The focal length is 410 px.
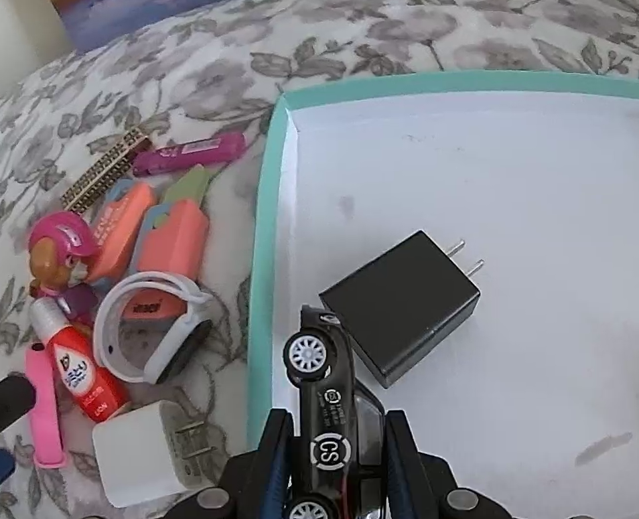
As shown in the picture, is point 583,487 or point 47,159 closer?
point 583,487

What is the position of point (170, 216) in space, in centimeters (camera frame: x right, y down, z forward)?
(-8.2, -2.5, 21.6)

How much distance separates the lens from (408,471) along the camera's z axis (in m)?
0.083

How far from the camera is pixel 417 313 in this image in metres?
0.151

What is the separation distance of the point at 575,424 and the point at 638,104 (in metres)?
0.205

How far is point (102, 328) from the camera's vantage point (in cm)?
17.6

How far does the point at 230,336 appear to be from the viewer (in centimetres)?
19.6

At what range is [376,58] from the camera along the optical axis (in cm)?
26.8

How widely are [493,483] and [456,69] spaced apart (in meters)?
0.249

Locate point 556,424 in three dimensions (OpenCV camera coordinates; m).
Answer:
(0.101, 0.067, 0.144)

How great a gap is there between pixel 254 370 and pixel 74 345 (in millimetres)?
102

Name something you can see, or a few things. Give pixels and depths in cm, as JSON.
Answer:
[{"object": "black toy car", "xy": [333, 436], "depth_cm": 9.8}]

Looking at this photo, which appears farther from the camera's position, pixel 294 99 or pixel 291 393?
pixel 294 99

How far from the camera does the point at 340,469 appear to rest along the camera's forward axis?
0.094 metres

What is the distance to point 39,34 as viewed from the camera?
43.1cm

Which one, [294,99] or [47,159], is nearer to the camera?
[294,99]

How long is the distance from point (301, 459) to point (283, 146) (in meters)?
0.167

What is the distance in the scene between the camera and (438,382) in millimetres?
164
